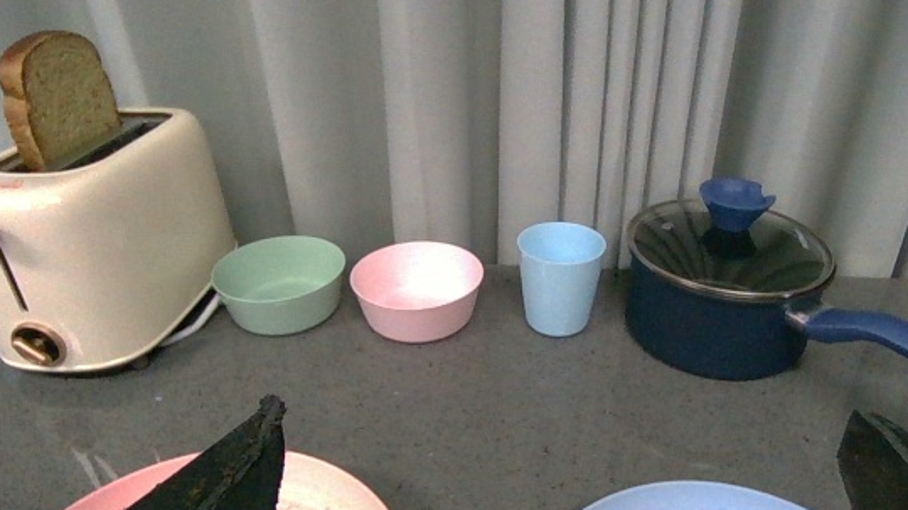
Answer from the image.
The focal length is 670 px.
Query: How far to go forward till I'm level with the dark blue pot @ (728,298)? Reply in plain English.
Result: 34.3 cm from the fingertips.
Query: Is the gripper more to the left than the dark blue pot @ (728,298) is? Answer yes or no.
Result: yes
